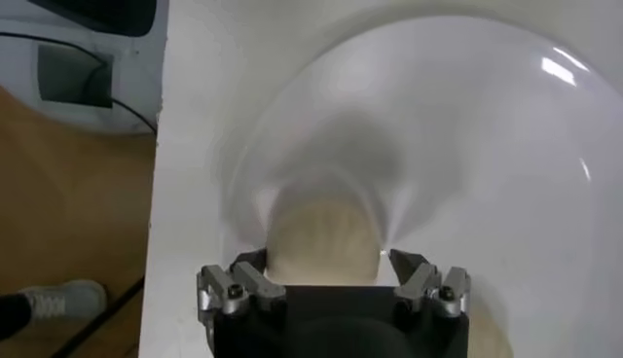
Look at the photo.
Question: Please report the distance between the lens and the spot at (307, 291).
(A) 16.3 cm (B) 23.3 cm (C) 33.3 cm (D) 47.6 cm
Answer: (A)

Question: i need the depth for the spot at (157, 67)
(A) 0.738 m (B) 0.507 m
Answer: (A)

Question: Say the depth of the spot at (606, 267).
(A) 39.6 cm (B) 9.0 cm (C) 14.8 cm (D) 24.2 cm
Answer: (D)

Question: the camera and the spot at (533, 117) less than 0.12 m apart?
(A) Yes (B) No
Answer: (B)

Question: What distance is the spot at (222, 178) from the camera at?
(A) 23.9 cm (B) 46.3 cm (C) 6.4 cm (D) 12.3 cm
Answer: (A)

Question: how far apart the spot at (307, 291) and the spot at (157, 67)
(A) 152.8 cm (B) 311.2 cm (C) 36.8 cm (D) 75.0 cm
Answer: (D)

